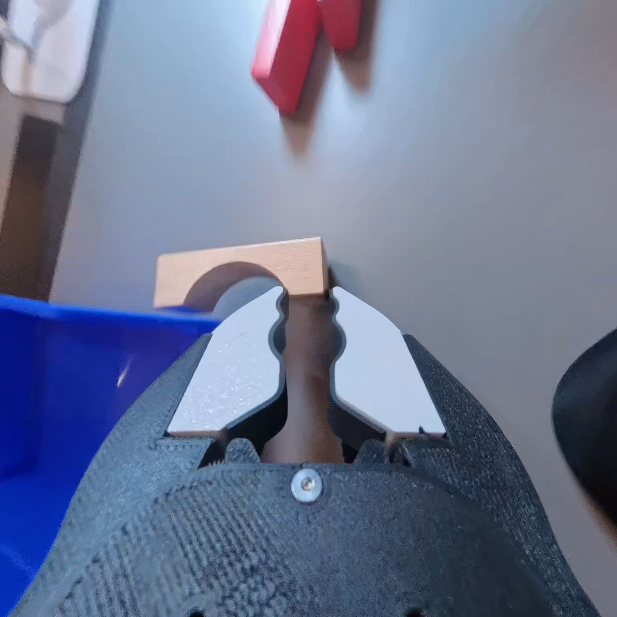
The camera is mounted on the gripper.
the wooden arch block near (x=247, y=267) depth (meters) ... 0.139
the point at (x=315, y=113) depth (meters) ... 0.160
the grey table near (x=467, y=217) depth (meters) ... 0.129
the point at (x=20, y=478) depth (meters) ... 0.275
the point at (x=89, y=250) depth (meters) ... 0.252
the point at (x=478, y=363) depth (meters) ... 0.128
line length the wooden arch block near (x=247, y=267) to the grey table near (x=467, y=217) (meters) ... 0.115
